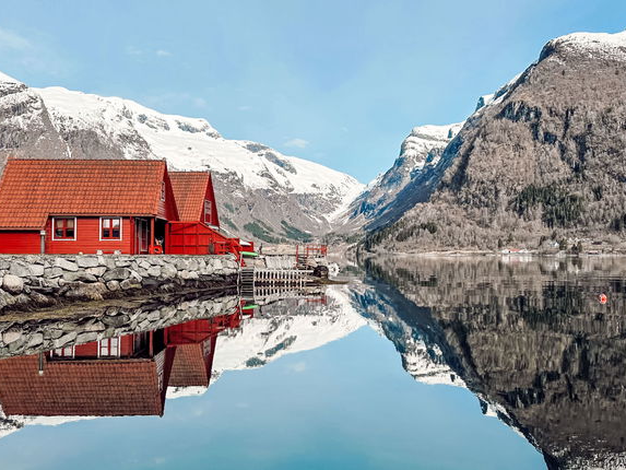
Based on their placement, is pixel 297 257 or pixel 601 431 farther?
pixel 297 257

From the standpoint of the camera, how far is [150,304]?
4237 cm

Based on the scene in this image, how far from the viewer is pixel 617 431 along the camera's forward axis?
55.1 ft

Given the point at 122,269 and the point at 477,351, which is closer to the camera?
the point at 477,351

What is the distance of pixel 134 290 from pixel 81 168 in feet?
52.4

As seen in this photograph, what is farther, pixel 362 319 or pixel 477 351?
pixel 362 319

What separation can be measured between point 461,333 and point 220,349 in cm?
1433

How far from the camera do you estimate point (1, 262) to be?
35.5 metres

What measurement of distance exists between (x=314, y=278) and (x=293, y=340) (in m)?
46.4

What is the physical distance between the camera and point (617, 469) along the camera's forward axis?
48.3 feet

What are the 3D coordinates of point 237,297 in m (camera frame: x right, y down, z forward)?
(-6.71, 5.59, 54.43)

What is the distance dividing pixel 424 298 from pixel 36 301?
111 ft

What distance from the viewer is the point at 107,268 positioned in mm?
43620

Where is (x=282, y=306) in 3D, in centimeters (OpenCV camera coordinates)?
(-247, 576, 4936)

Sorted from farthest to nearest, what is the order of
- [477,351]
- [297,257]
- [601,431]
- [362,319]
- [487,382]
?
1. [297,257]
2. [362,319]
3. [477,351]
4. [487,382]
5. [601,431]

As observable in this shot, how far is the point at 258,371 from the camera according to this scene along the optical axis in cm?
2433

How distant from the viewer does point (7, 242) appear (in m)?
50.0

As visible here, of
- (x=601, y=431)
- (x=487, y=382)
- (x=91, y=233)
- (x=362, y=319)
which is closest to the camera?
(x=601, y=431)

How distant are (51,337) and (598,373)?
75.4ft

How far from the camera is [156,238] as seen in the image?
60045 mm

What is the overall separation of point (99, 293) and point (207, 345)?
54.7 ft

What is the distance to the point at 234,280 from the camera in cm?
6340

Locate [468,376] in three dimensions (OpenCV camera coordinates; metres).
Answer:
(6.01, 5.49, 23.98)
